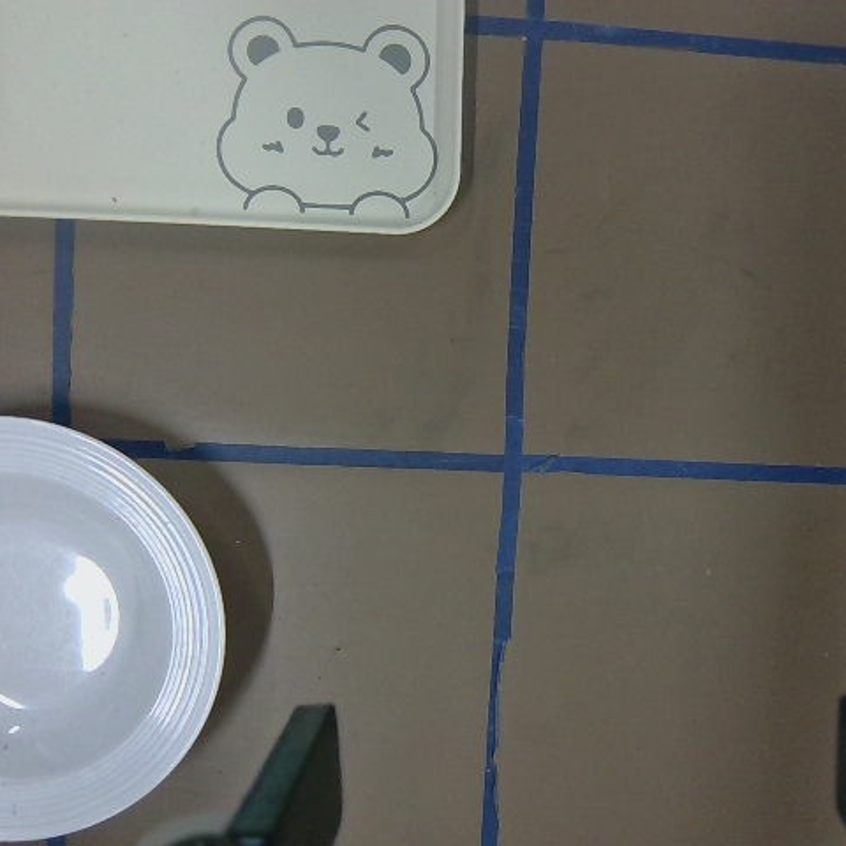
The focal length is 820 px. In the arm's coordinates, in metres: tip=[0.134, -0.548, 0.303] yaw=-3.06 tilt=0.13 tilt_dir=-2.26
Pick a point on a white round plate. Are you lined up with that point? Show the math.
White round plate: pixel (89, 612)
Spot straight below the gripper: (496, 516)
Error right in the image ≈ -0.223 m
Error up in the image ≈ -0.044 m
Image right, in the arm's axes = (cos(yaw), sin(yaw)) = (cos(-3.06), sin(-3.06)) = (-0.997, -0.082)
Image up, in the arm's axes = (-sin(yaw), cos(yaw)) = (0.082, -0.997)
Move = error right * image right + error up * image up = -0.223 * (-0.997, -0.082) + (-0.044) * (0.082, -0.997) = (0.219, 0.062) m
Goal = tip + move = (0.134, -0.548) + (0.219, 0.062) = (0.353, -0.486) m
Distance to move = sqrt(0.219^2 + 0.062^2) = 0.228 m
Lined up (within 0.02 m)? 0.228 >= 0.02, so no
